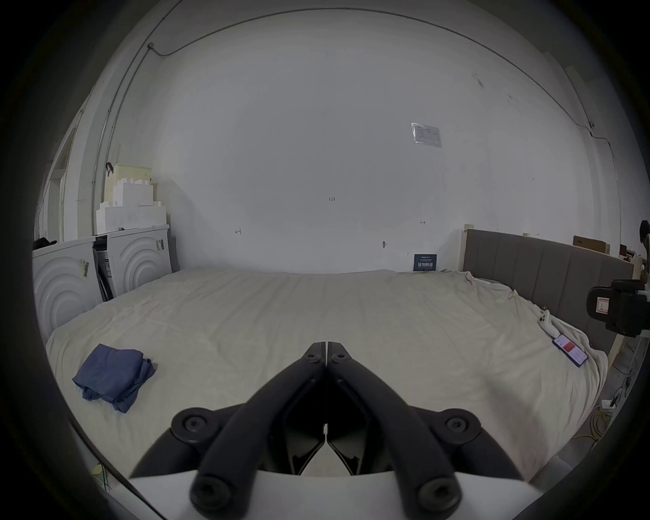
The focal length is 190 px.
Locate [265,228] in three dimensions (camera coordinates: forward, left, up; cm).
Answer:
(120.6, 39.4, 21.4)

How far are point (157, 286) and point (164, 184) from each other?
0.98 metres

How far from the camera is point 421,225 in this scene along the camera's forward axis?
1.16m

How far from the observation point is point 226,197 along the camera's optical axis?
1.17 meters

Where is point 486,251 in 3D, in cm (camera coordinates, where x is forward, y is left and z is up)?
(84.5, -91.4, 5.1)

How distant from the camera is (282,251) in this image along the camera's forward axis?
1.23m

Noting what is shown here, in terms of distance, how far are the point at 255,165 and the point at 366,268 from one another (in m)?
1.01

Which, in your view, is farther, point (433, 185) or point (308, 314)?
point (433, 185)

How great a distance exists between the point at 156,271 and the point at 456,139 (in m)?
2.35

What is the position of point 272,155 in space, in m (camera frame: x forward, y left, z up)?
(1.105, 0.352, 0.686)

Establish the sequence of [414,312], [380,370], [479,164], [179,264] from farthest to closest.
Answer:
[179,264], [479,164], [414,312], [380,370]

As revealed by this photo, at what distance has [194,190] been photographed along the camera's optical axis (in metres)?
1.16

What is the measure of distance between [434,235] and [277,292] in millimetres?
1056

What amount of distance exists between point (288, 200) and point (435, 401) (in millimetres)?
1199

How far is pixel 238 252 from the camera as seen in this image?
1247 millimetres

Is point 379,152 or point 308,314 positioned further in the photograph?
point 379,152

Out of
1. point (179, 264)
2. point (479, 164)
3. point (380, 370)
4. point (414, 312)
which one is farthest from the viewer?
point (179, 264)

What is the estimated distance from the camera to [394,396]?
0.06 meters

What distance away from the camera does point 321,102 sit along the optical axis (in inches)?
39.67

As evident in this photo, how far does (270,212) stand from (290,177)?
258mm

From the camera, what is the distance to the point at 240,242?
1.23m

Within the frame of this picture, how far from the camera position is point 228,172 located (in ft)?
3.72

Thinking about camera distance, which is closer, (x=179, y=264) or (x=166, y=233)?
(x=166, y=233)
